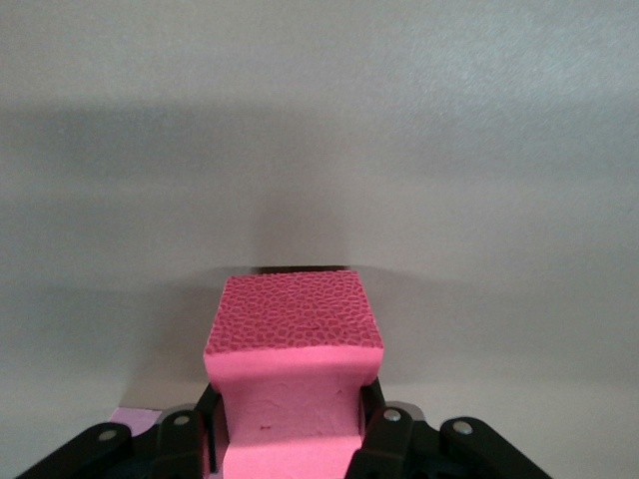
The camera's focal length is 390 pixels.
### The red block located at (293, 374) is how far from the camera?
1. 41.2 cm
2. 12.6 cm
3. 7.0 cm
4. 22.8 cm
2

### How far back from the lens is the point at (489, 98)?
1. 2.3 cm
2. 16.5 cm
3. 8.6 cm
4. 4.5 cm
2

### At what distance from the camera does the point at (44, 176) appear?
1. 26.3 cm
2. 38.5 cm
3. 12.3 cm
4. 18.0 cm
4

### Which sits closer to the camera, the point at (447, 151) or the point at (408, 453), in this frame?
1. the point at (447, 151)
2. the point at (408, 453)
2

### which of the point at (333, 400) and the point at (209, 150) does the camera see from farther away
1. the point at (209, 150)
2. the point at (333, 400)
1

